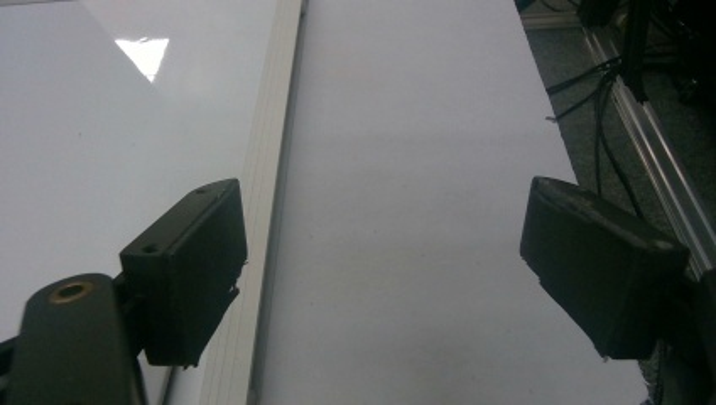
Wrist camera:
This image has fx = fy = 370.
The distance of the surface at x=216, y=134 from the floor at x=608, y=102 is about 1.284 m.
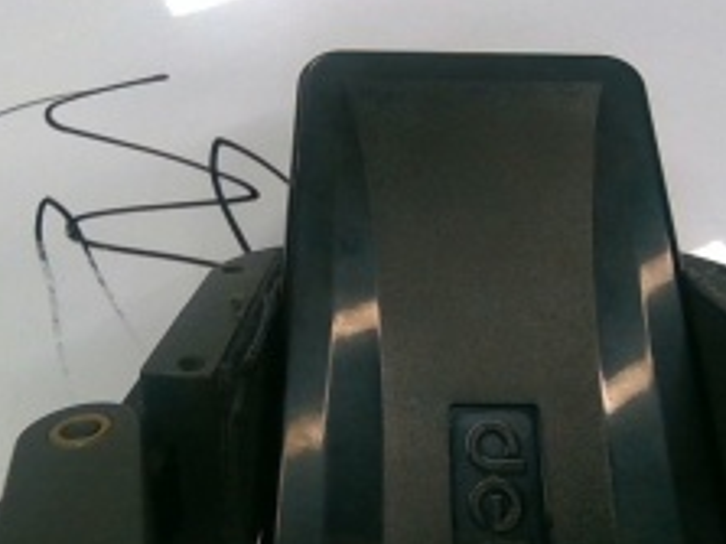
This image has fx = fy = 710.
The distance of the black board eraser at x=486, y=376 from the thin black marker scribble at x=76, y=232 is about 0.084 m.
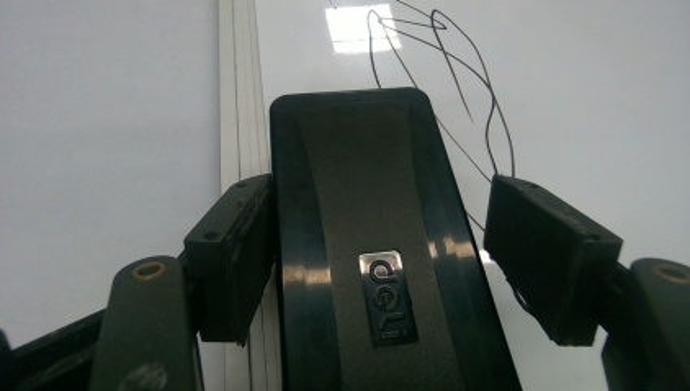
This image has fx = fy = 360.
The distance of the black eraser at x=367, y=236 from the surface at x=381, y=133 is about 0.028 m.
